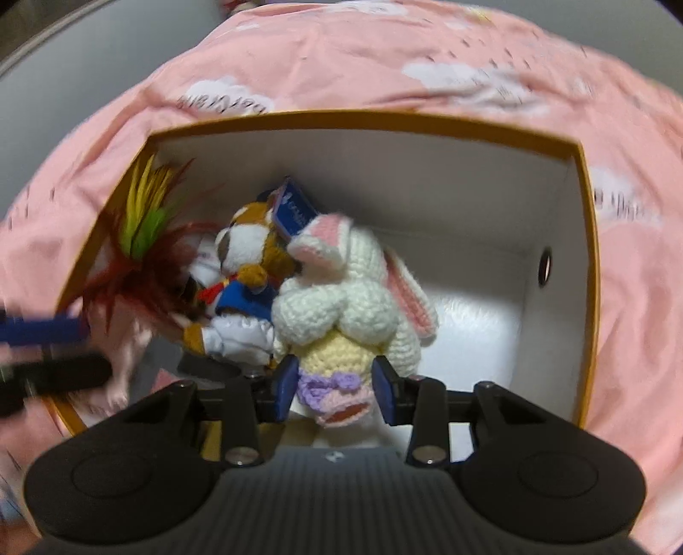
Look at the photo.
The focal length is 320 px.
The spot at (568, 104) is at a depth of 14 in.
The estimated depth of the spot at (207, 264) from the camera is 8 in.
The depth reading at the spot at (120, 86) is 42 in.
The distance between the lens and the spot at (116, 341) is 6 in.
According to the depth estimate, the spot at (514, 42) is 17 in from the camera.
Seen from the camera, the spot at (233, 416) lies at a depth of 3 in.
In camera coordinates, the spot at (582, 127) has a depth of 13 in.
